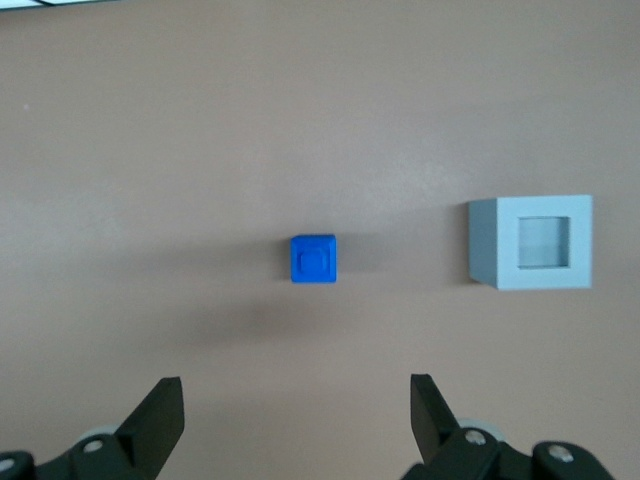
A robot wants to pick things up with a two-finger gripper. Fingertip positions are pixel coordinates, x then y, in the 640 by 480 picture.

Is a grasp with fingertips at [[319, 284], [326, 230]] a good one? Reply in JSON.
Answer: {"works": true}

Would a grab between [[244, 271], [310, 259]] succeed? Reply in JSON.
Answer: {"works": false, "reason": "finger_hits_object"}

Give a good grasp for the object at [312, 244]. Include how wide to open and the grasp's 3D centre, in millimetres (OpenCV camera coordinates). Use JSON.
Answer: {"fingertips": [[283, 258], [345, 258]], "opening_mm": 66, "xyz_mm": [-11, 19, 415]}

